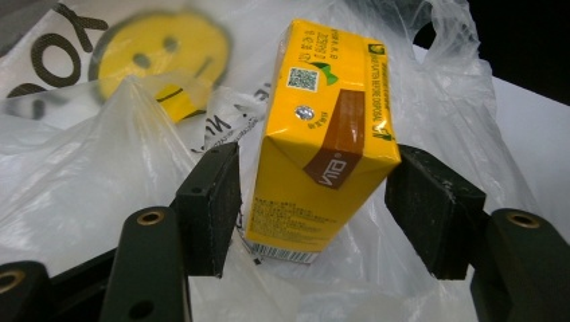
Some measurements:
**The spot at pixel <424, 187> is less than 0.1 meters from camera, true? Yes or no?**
yes

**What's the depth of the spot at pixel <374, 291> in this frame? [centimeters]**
Looks like 16.8 centimeters.

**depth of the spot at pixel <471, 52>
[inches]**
Approximately 7.8 inches.

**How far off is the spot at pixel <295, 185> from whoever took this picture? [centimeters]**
It's roughly 10.0 centimeters from the lens.

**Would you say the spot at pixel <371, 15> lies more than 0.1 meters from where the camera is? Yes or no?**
yes

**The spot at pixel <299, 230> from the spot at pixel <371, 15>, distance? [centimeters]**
About 17.4 centimeters, straight-line.

